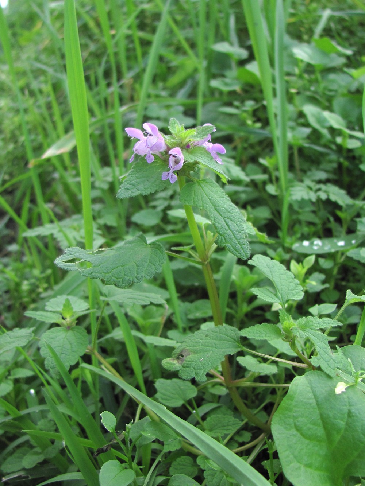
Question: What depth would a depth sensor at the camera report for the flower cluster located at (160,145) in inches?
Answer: 5.5 inches.

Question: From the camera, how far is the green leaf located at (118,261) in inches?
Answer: 5.2 inches.

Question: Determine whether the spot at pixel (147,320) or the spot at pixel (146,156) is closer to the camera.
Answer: The spot at pixel (146,156).

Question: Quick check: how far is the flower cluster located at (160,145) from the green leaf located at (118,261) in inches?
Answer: 1.2 inches.

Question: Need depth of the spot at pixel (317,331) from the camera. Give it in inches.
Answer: 5.3 inches.

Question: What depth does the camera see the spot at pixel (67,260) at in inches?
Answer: 5.5 inches.

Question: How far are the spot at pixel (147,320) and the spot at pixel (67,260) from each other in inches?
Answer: 2.3 inches.

